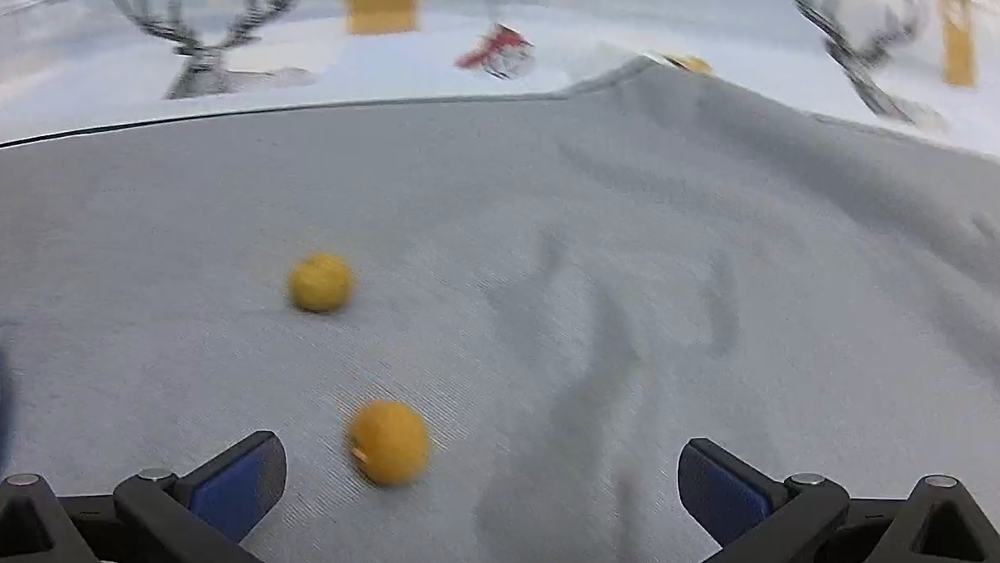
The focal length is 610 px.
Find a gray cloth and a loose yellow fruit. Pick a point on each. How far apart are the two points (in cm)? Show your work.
Gray cloth: at (651, 281), depth ≈ 25.8 cm
Loose yellow fruit: at (389, 443), depth ≈ 17.7 cm
Gap across the image ≈ 11.3 cm
Depth gap = 25.8 − 17.7 = 8.1 cm
Distance = √(gap across the image² + depth gap²) = √(11.3² + 8.1²) = 13.9 cm
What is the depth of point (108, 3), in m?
0.425
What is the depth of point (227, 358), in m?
0.218
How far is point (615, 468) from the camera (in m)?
0.185
